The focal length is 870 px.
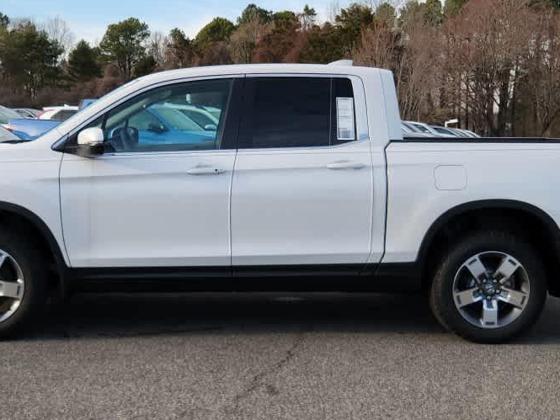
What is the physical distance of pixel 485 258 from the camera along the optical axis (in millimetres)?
6082

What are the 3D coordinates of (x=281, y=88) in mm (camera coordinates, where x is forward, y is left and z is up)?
(6077, -11, 846)

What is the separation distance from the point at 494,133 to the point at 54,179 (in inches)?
2681

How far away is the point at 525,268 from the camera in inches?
236

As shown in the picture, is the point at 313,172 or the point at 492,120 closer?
the point at 313,172

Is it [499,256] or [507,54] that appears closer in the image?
[499,256]

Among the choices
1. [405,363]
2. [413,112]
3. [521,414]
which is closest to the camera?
[521,414]

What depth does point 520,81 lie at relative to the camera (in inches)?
2710

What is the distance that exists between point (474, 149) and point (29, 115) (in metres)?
29.4

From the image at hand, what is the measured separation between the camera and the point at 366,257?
5927mm

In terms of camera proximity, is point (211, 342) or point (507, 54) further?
point (507, 54)

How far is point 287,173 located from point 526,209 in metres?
1.65

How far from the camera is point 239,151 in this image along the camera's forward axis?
589cm

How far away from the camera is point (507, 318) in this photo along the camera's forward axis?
606 centimetres

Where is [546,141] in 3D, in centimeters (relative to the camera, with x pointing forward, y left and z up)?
(610, -185, 47)

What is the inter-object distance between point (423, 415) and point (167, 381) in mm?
1512

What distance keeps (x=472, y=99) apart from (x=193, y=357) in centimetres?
6714

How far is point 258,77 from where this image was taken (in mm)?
6089

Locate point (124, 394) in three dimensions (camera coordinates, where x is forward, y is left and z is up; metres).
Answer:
(4.84, 0.88, -1.04)

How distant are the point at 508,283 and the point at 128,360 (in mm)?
2642

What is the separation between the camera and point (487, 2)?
6658cm

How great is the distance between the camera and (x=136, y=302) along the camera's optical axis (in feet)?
24.1

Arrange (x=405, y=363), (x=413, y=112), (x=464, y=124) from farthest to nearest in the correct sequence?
(x=464, y=124), (x=413, y=112), (x=405, y=363)
